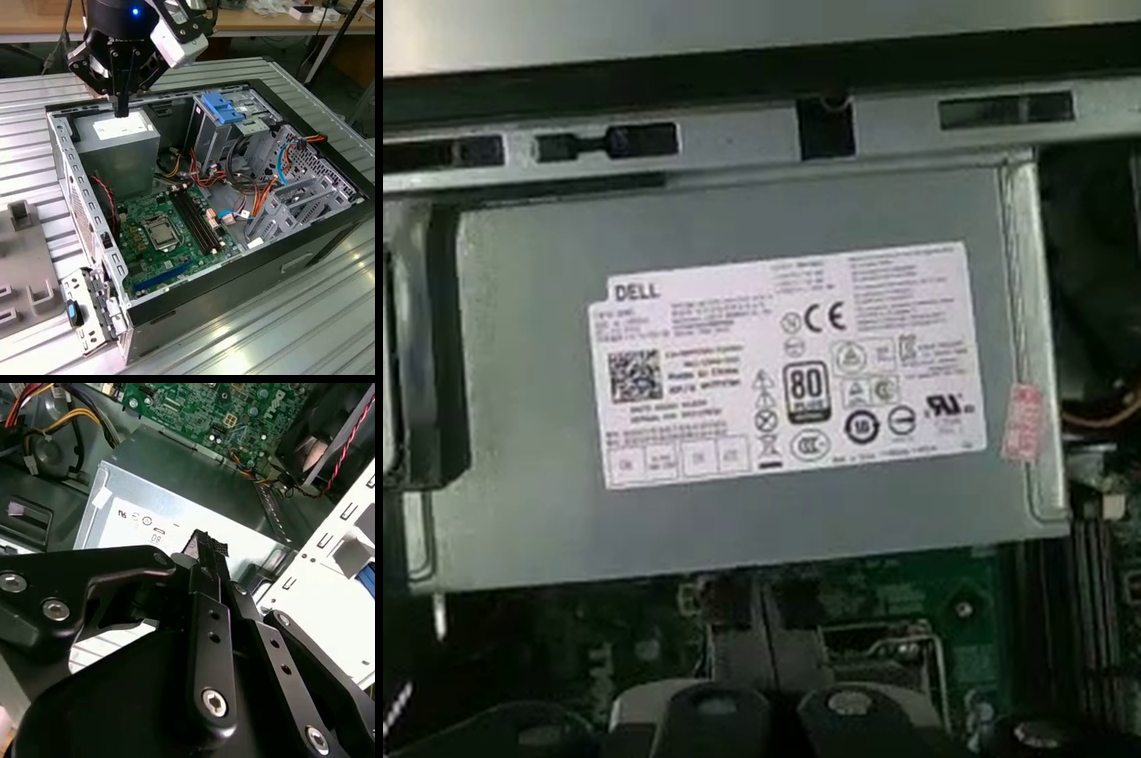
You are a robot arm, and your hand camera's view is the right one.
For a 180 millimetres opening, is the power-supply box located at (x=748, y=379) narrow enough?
yes
